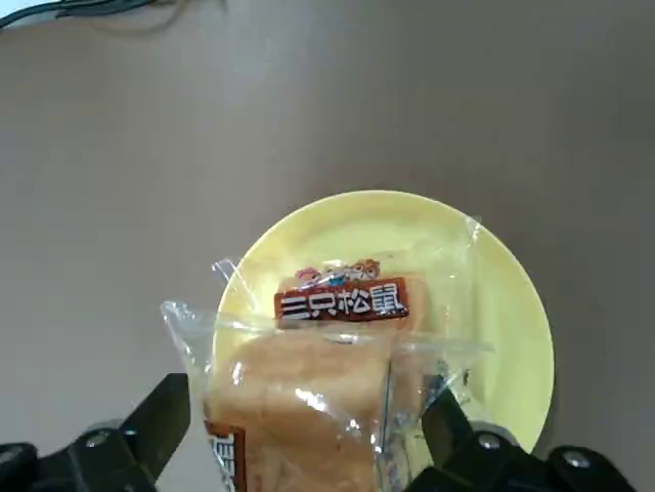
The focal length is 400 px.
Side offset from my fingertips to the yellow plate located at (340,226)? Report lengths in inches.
Looks like 0.5 in to the right.
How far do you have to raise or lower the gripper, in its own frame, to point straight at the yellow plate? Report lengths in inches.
Approximately 2.2 in up.
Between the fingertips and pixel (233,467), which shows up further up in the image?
The fingertips are further up in the image.
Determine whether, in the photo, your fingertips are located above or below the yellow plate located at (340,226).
The fingertips appear below the yellow plate located at (340,226) in the photo.
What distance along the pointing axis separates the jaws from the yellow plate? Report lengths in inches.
About 3.3 in along the axis.
